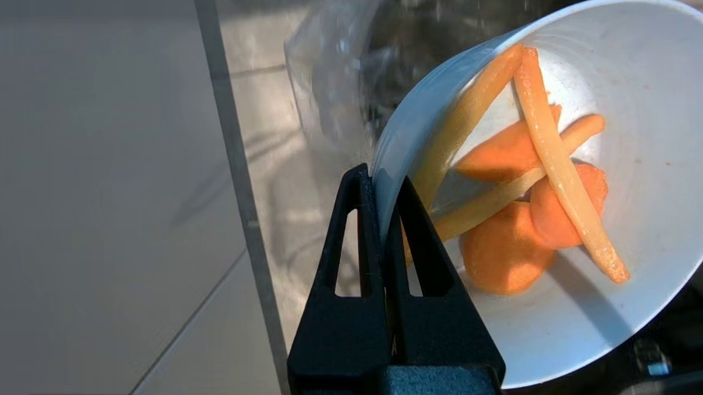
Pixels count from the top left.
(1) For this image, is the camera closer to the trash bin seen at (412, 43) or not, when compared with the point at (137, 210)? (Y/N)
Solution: Y
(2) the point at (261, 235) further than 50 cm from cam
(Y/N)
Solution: Y
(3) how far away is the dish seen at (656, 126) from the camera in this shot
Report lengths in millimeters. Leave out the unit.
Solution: 142
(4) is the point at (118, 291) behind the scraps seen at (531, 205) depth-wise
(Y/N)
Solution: Y
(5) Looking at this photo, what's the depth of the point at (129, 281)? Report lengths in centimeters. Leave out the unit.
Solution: 32.4
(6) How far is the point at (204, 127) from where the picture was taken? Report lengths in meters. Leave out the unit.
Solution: 0.482
